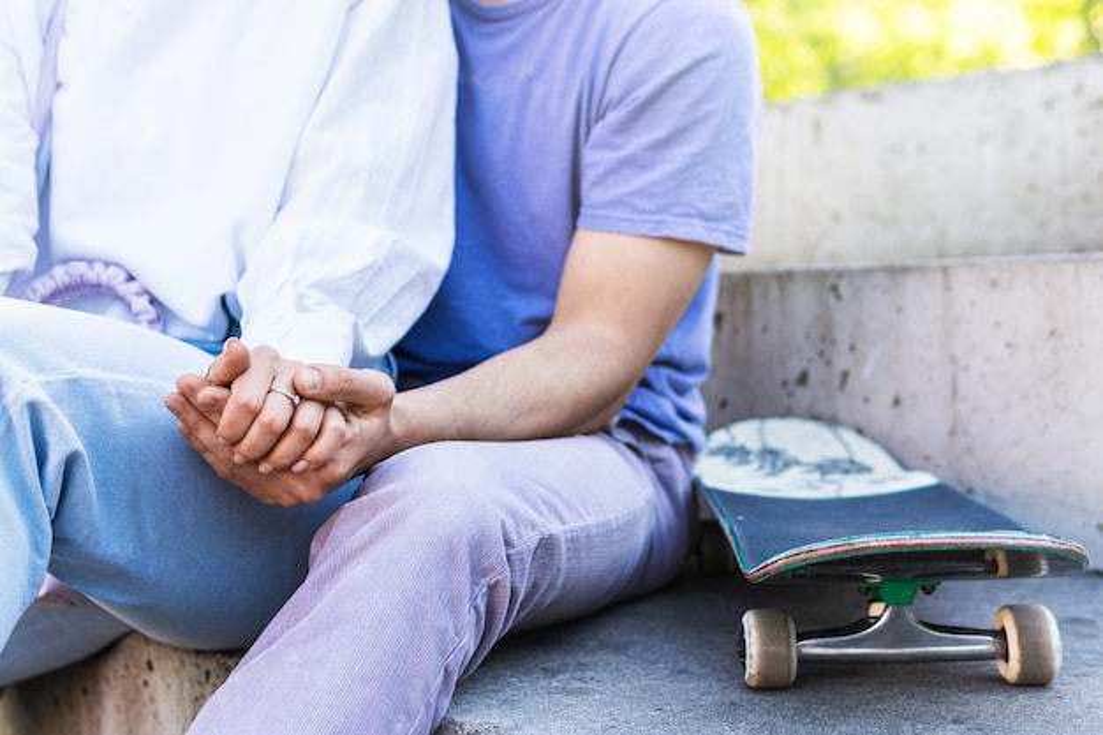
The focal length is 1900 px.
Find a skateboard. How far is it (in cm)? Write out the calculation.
Position in the image: (867, 545)
Edge pixels: (695, 475), (1058, 633)
Size in pixels = sqrt((1058 - 695)^2 + (633 - 475)^2) = 396 px
Real size: about 26.6 cm
Distance from the camera = focal length * real size / size in pixels = 1900 * 26.6 / 396 = 127.6 cm
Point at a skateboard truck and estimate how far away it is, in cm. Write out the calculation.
Position in the image: (901, 640)
Edge pixels: (742, 640), (1059, 637)
Size in pixels = sqrt((1059 - 742)^2 + (640 - 637)^2) = 317 px
Real size: about 21.1 cm
Distance from the camera = focal length * real size / size in pixels = 1900 * 21.1 / 317 = 126.5 cm
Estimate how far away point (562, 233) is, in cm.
149.9
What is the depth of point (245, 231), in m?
1.381
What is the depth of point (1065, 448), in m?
1.646
